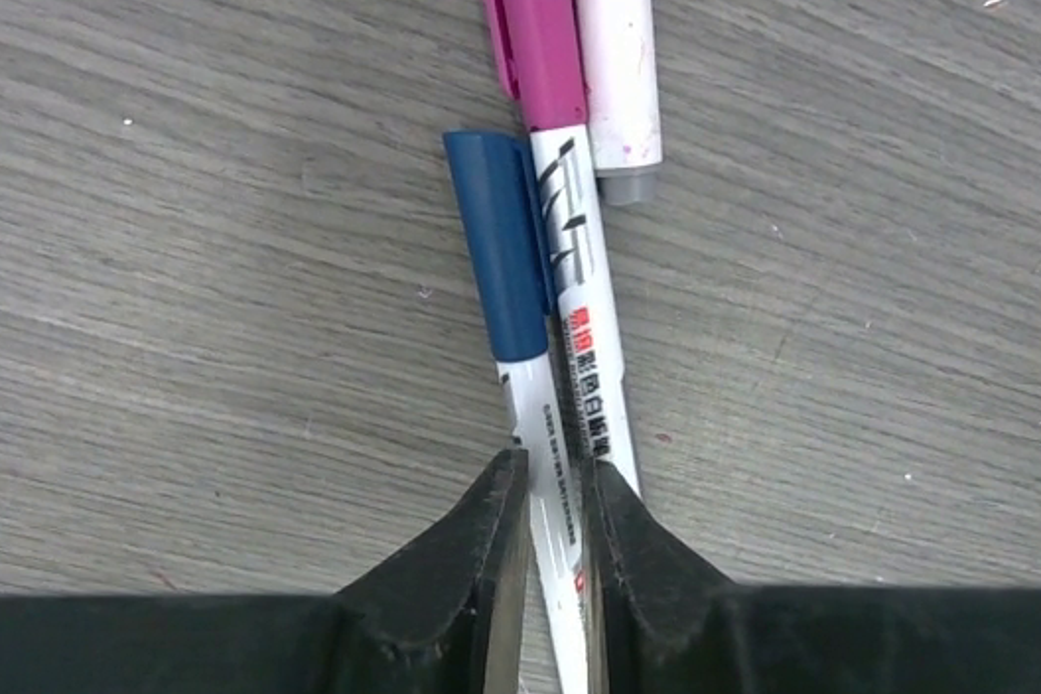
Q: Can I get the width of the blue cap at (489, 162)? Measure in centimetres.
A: about 1.4 cm
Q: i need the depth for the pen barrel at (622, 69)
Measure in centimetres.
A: about 13.1 cm
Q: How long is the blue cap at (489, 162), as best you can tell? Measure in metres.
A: about 0.040 m
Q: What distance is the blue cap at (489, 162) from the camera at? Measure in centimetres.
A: about 13.1 cm
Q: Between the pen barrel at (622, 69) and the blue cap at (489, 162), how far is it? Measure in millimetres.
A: about 28 mm
